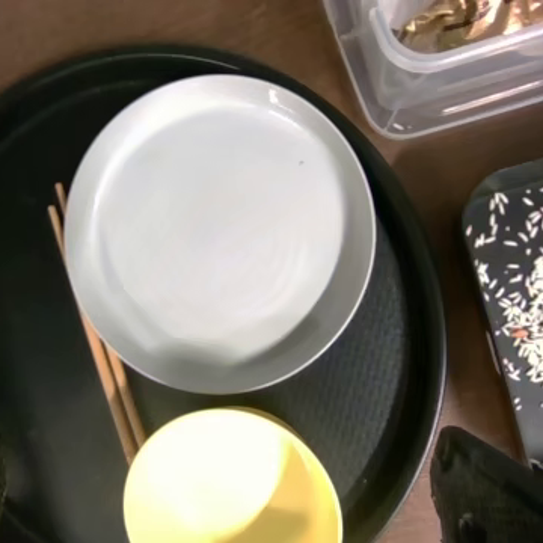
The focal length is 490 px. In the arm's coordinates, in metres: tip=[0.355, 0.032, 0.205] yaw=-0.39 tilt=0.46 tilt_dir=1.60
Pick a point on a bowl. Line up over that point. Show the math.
Bowl: pixel (228, 481)
Where the gripper would land: (285, 324)
Gap right in the picture ≈ -0.034 m
Gap up in the picture ≈ -0.098 m
Picture right, in the arm's axes = (cos(yaw), sin(yaw)) = (cos(-0.39), sin(-0.39)) = (0.925, -0.380)
Picture up, in the arm's axes = (-sin(yaw), cos(yaw)) = (0.380, 0.925)
Move = gap right * picture right + gap up * picture up = -0.034 * (0.925, -0.380) + (-0.098) * (0.380, 0.925) = (-0.069, -0.078) m
Target = tip + move = (0.355, 0.032) + (-0.069, -0.078) = (0.286, -0.046) m
Distance to move = sqrt((-0.069)^2 + (-0.078)^2) = 0.104 m
Already lined up (within 0.02 m)? 0.104 >= 0.02, so no
